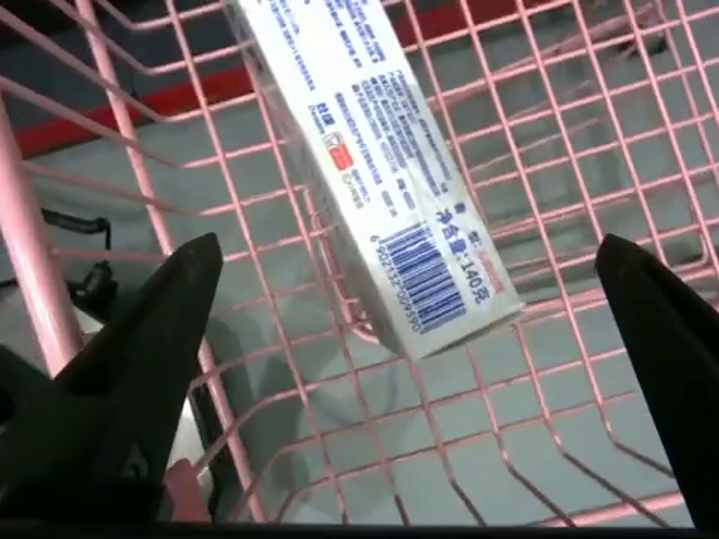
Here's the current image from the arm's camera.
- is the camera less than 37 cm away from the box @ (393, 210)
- yep
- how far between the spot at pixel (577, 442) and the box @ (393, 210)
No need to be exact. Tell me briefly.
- About 76 cm apart.
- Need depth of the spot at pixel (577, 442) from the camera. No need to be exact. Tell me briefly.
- 78 cm.
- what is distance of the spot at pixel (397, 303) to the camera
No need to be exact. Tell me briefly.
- It's 17 cm away.
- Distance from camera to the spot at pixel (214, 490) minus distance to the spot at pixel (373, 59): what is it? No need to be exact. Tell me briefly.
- It's 49 cm deeper.
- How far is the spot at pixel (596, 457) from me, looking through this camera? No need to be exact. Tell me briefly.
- Looks like 78 cm.
